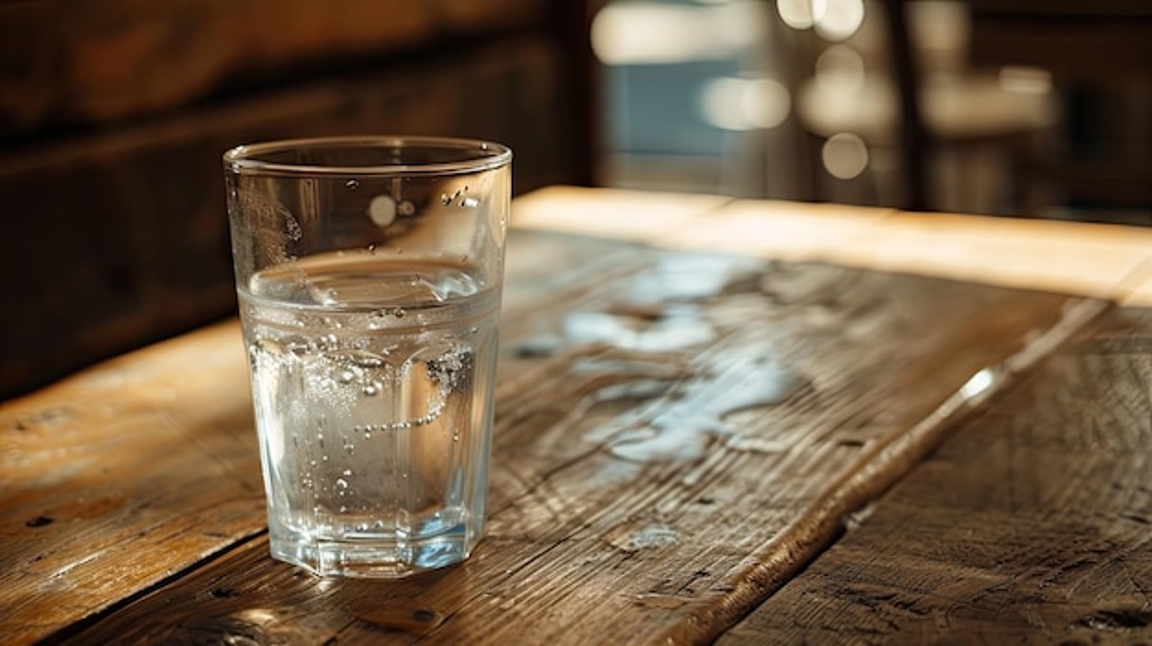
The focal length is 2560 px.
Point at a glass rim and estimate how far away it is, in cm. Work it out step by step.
Location: (365, 142)
Endpoints: (225, 157), (508, 153)
Size in pixels = sqrt((508 - 225)**2 + (157 - 153)**2) = 283 px
Actual size ~ 8.5 cm
Depth = focal length * actual size / size in pixels = 2560 * 8.5 / 283 = 76.9 cm
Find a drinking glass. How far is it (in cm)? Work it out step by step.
Location: (372, 343)
Endpoints: (365, 137), (380, 575)
Size in pixels = sqrt((380 - 365)**2 + (575 - 137)**2) = 438 px
Actual size ~ 12.9 cm
Depth = focal length * actual size / size in pixels = 2560 * 12.9 / 438 = 75.4 cm
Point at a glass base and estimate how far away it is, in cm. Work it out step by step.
Location: (374, 554)
Endpoints: (273, 556), (470, 553)
Size in pixels = sqrt((470 - 273)**2 + (556 - 553)**2) = 197 px
Actual size ~ 5.8 cm
Depth = focal length * actual size / size in pixels = 2560 * 5.8 / 197 = 75.4 cm
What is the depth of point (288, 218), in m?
0.75
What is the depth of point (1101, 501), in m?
0.82
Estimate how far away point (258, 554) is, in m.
0.78
